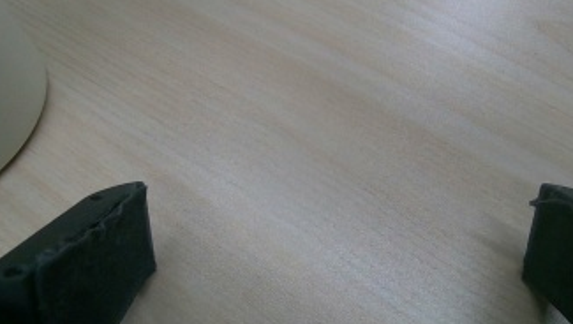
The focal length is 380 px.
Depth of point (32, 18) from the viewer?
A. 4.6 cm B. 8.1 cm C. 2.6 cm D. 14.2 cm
D
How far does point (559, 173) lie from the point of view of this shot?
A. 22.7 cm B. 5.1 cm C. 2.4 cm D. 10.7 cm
D
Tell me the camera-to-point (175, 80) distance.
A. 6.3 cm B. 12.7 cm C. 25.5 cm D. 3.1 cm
B
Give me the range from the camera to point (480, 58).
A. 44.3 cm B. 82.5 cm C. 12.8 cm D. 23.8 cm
C
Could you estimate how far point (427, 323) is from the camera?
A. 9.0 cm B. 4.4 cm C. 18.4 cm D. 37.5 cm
A
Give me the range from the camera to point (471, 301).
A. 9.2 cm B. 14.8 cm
A
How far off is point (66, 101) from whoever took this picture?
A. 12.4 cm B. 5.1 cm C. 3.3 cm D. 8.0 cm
A
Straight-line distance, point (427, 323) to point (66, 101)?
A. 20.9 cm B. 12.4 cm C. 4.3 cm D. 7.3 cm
B
